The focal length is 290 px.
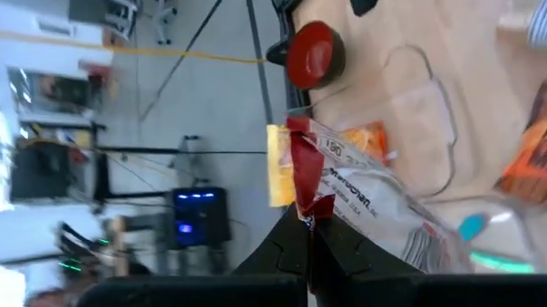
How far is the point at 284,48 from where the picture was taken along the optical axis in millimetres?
614

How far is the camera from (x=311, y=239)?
0.085m

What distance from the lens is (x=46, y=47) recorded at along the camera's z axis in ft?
13.043

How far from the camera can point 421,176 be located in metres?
0.405

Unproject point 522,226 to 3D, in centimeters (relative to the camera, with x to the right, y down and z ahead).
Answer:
(27.1, 8.0, 31.4)

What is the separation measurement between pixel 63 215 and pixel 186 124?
1.717 metres

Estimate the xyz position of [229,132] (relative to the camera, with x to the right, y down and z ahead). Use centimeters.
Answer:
(-38.0, -17.7, 252.8)

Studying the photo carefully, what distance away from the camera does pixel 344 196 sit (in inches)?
4.48

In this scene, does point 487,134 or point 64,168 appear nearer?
point 487,134

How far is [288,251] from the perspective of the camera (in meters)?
0.068

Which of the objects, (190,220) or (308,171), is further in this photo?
(190,220)

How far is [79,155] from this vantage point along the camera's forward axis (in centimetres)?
255.8

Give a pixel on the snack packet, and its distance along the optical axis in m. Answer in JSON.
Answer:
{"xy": [346, 189], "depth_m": 0.116}

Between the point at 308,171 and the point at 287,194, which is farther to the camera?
the point at 287,194

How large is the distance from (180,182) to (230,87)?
57.60 inches

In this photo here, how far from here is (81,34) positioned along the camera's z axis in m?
4.084

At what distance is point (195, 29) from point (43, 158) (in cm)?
191.5

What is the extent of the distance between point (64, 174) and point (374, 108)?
282.9cm
